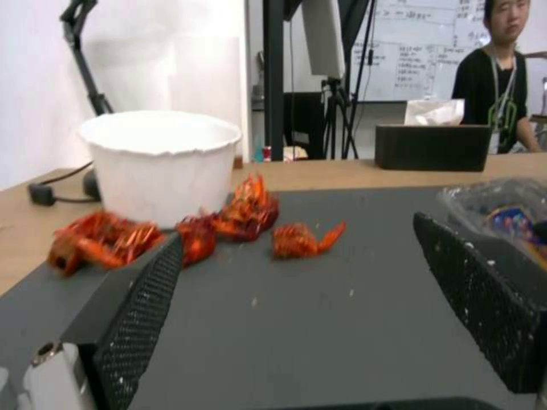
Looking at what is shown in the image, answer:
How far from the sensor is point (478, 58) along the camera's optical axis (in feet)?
5.386

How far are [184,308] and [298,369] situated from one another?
112mm

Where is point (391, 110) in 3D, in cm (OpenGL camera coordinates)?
(113.0, 70.2, -263.2)

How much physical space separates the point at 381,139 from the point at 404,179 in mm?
105

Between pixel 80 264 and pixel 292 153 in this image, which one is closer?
pixel 80 264

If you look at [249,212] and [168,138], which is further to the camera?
[168,138]

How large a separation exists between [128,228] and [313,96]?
94.92 inches

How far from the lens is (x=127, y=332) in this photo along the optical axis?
7.8cm

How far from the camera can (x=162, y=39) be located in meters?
0.653

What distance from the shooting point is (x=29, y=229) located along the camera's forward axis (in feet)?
1.324

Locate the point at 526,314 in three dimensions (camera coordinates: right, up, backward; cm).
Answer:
(6.2, -1.9, -6.7)

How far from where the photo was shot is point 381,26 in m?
2.317

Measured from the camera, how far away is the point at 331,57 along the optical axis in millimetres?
1232

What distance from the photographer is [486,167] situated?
66.3 centimetres

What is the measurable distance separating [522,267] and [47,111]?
0.882m

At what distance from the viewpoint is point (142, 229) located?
12.50 inches

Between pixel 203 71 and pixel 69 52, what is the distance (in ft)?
1.053

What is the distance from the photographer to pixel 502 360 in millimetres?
76

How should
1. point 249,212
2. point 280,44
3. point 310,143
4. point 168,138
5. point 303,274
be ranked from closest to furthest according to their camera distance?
point 303,274 → point 249,212 → point 168,138 → point 280,44 → point 310,143

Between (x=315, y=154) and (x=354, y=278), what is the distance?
233.9 centimetres

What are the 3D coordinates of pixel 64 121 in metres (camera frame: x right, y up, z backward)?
(-0.513, 0.163, -0.683)

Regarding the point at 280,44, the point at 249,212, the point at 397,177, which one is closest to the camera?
the point at 249,212

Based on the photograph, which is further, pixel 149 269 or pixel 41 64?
pixel 41 64
